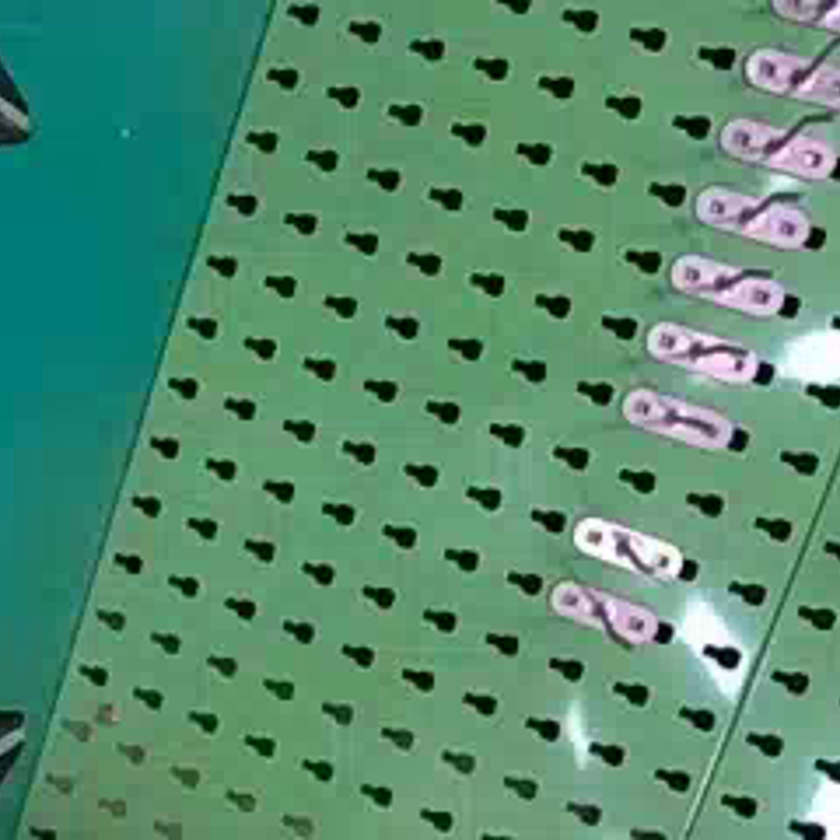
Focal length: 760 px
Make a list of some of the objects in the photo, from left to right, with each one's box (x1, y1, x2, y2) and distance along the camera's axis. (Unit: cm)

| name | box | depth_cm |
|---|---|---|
| pink metal hook plate | [550, 581, 662, 648] | 67.6 |
| pink metal hook plate | [574, 518, 686, 581] | 67.6 |
| pink metal hook plate | [623, 388, 738, 452] | 65.8 |
| pink metal hook plate | [648, 322, 763, 385] | 65.6 |
| pink metal hook plate | [672, 256, 788, 318] | 64.9 |
| pink metal hook plate | [696, 186, 812, 252] | 64.2 |
| pink metal hook plate | [721, 119, 840, 182] | 64.4 |

